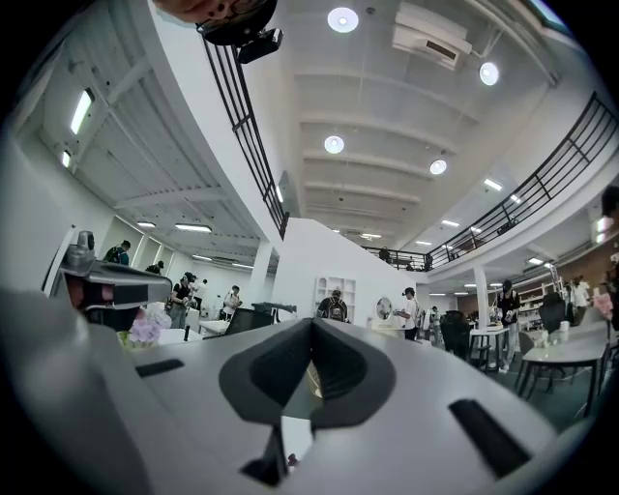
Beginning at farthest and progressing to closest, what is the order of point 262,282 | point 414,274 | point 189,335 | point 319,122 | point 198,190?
1. point 414,274
2. point 319,122
3. point 262,282
4. point 198,190
5. point 189,335

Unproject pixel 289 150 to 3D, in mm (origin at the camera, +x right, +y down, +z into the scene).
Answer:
(-722, -3202, 4317)

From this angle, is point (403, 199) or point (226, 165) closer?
point (226, 165)

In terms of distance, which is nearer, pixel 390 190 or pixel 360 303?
pixel 360 303

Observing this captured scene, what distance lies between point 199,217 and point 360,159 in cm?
635.9

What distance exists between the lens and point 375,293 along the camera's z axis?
4035mm

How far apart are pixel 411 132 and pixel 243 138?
18.862 feet

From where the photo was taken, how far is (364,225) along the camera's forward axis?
10129 mm

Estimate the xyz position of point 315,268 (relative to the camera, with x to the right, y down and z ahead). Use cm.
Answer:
(13.2, 65.3, 432.6)

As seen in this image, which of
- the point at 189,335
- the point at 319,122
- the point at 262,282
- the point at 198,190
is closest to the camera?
the point at 189,335

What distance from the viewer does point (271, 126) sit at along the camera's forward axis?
10.573 ft

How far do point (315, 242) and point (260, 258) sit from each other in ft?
6.29

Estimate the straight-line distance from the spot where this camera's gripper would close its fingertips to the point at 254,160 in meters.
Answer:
3.22

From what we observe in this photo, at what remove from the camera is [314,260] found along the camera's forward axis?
4.44m

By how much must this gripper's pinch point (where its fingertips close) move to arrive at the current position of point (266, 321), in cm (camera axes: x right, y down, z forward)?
(-53.4, 85.2, 150.0)

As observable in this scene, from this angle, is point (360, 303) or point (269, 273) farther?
point (269, 273)

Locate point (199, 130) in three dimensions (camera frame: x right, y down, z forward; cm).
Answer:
(-114.0, -119.1, 103.0)

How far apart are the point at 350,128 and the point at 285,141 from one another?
2651 mm

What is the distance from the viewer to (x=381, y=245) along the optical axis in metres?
11.15

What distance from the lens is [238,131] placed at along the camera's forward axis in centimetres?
190.1

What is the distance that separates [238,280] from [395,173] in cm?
920.9

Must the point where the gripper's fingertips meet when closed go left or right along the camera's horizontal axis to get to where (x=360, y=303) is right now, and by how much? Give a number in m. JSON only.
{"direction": "right", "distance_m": 1.397}

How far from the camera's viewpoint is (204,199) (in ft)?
7.45

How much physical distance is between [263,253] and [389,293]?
3843mm

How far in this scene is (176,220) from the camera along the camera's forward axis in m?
3.61

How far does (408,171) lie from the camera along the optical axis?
18.287 feet

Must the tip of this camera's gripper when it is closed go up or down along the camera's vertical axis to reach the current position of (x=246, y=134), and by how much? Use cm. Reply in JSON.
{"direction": "up", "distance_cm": 207.2}
